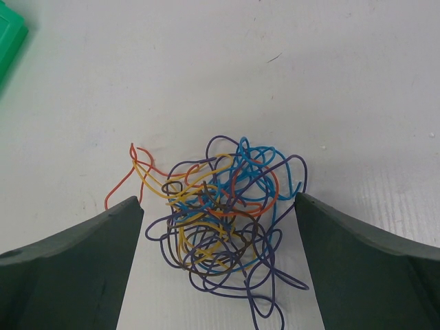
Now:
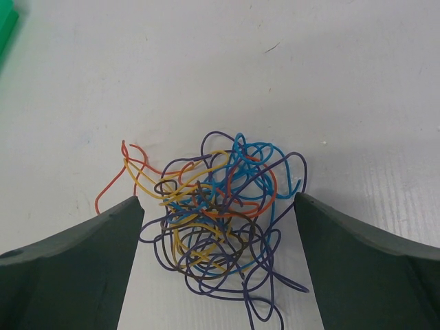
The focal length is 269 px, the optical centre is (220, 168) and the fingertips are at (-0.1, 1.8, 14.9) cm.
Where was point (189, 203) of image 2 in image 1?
[194, 203]
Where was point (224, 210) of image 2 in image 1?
[228, 209]
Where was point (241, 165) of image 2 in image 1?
[244, 168]
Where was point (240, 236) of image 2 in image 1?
[243, 236]
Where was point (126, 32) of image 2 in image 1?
[134, 41]
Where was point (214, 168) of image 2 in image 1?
[218, 171]
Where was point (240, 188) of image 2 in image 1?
[244, 189]
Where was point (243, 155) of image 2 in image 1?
[247, 157]
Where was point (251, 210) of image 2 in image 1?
[254, 209]
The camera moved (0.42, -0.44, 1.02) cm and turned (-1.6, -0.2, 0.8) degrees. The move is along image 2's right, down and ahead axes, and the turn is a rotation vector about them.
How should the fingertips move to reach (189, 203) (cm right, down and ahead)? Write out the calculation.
Same point in image 1: (194, 203)
Lens distortion: small
With the camera's turn undone = (194, 203) rotated by (1.6, 0.2, -0.8) degrees = (195, 196)
Shift in y = 196 - 203 = -7 px, too small to triangulate
Estimated depth ≈ 20.9 cm
Right of the camera = (x - centre x) × depth / focal length = (189 - 220) × 20.9 / 269 = -2.4 cm
Down from the camera = (y - centre y) × depth / focal length = (203 - 168) × 20.9 / 269 = 2.7 cm
Offset = (right, down, depth) - fingertips = (-2.4, 2.7, 20.9) - (-0.1, 1.8, 14.9) = (-2.3, 0.9, 6.0) cm
Between the fingers? no
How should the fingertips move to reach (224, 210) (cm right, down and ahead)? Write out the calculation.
Same point in image 1: (228, 209)
Lens distortion: small
With the camera's turn undone = (228, 209) rotated by (1.6, 0.2, -0.8) degrees = (229, 201)
Shift in y = 201 - 210 = -9 px, too small to triangulate
Estimated depth ≈ 19.0 cm
Right of the camera = (x - centre x) × depth / focal length = (224 - 220) × 19.0 / 269 = 0.3 cm
Down from the camera = (y - centre y) × depth / focal length = (210 - 168) × 19.0 / 269 = 3.0 cm
Offset = (right, down, depth) - fingertips = (0.3, 3.0, 19.0) - (-0.1, 1.8, 14.9) = (0.4, 1.2, 4.1) cm
Between the fingers? no
